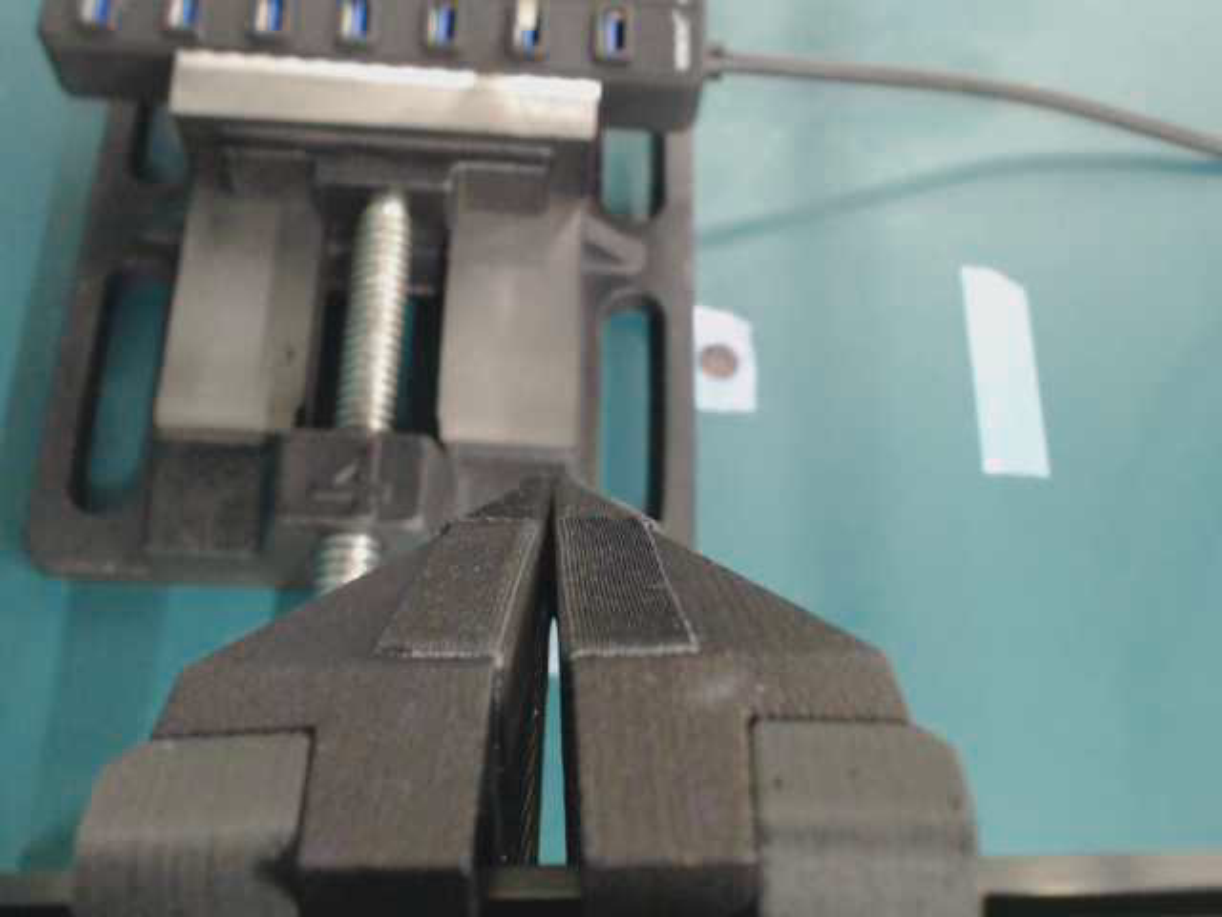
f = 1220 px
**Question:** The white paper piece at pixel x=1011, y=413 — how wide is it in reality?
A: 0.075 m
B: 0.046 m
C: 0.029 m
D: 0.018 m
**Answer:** D

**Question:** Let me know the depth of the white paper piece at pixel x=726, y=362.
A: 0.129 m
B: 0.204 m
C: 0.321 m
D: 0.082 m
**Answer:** C

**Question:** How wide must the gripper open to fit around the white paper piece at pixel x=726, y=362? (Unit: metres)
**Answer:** 0.016 m.

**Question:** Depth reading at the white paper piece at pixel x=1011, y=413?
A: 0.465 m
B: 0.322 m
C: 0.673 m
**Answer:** B

